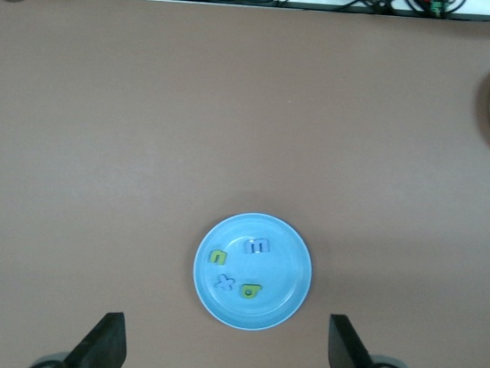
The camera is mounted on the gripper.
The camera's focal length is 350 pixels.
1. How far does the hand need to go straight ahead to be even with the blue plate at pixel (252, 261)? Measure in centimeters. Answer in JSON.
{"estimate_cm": 43.7}
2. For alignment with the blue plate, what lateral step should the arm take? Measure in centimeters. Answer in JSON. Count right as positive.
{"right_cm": 1.6}
